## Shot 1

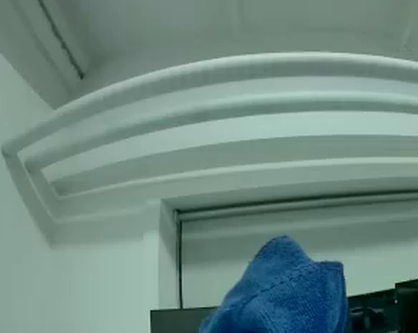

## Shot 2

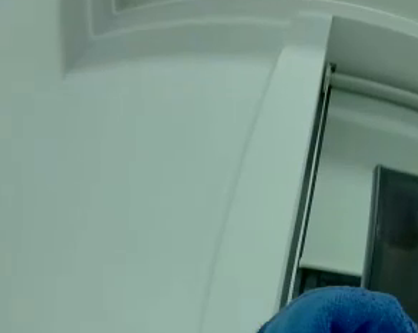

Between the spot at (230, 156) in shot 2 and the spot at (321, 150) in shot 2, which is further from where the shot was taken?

I'd go with the spot at (321, 150) in shot 2.

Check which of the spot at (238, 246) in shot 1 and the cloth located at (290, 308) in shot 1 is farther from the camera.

The spot at (238, 246) in shot 1, it's more distant.

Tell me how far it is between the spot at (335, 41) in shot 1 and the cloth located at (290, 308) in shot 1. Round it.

Around 171 cm, point to point.

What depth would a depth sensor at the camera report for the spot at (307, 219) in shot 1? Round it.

Somewhere near 115 cm.

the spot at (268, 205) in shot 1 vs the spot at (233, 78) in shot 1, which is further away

The farther one is the spot at (268, 205) in shot 1.

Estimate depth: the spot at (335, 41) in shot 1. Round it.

The camera is 129 cm from the spot at (335, 41) in shot 1.

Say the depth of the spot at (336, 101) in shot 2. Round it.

Maybe 61 cm.

